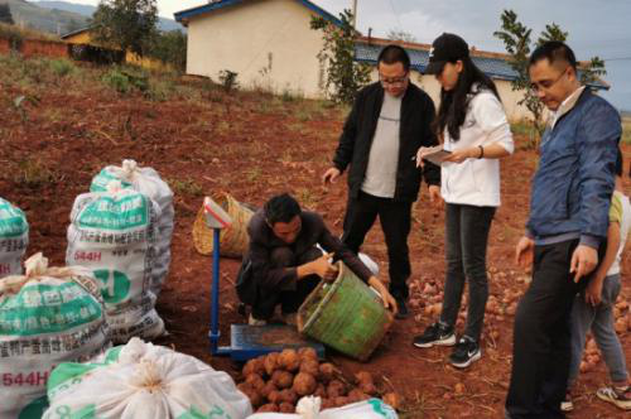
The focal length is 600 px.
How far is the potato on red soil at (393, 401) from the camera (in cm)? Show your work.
Endpoints: (383, 400), (401, 400)
True span ≈ 8.0 cm
Apparent span = 401 − 383 = 18 px
Distance from the camera = focal length × true span / apparent span = 600 × 8.0 / 18 = 266.7 cm
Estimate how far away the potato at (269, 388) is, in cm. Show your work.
Endpoints: (260, 393), (275, 383)
True span ≈ 7.3 cm
Apparent span = √((275 − 260)² + (393 − 383)²) = 18 px
Distance from the camera = focal length × true span / apparent span = 600 × 7.3 / 18 = 243.3 cm
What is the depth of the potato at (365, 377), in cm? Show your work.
Endpoints: (355, 377), (373, 377)
True span ≈ 8.4 cm
Apparent span = 373 − 355 = 18 px
Distance from the camera = focal length × true span / apparent span = 600 × 8.4 / 18 = 280.0 cm
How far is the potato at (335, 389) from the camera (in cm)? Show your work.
Endpoints: (326, 388), (345, 388)
True span ≈ 8.0 cm
Apparent span = 345 − 326 = 19 px
Distance from the camera = focal length × true span / apparent span = 600 × 8.0 / 19 = 252.6 cm
